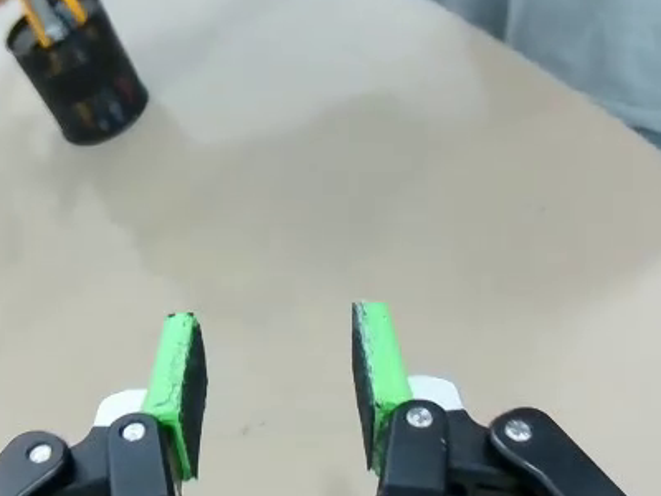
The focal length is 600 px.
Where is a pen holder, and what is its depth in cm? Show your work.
Location: (83, 76)
Edges: (38, 93), (123, 48)
Size in pixels = √((123 - 38)² + (93 - 48)²) = 96 px
Real size ≈ 7.3 cm
Depth = focal length × real size / size in pixels = 600 × 7.3 / 96 = 45.6 cm
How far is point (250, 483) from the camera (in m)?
0.274
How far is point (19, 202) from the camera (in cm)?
44.6
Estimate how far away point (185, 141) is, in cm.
43.7
